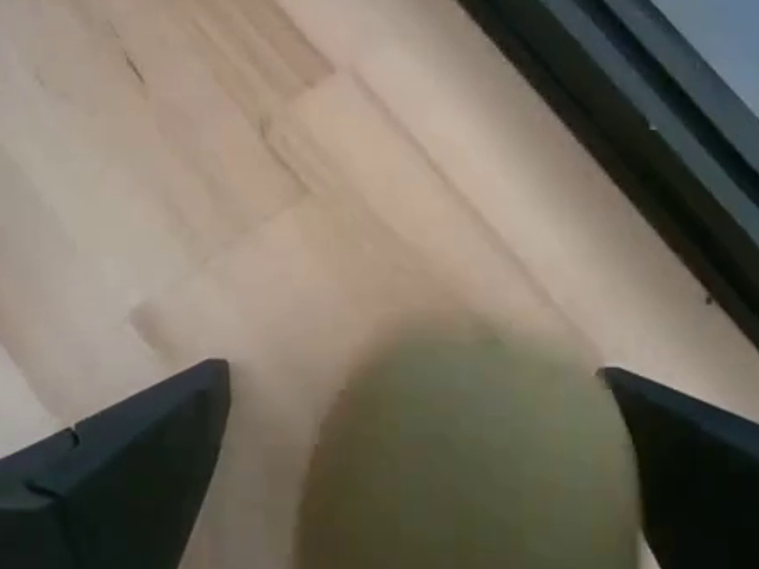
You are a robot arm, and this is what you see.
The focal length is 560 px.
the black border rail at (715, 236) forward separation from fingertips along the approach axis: 0.9 inches.
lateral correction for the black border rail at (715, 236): Right.
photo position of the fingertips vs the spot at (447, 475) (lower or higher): Higher.
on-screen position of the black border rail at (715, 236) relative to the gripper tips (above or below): Above.
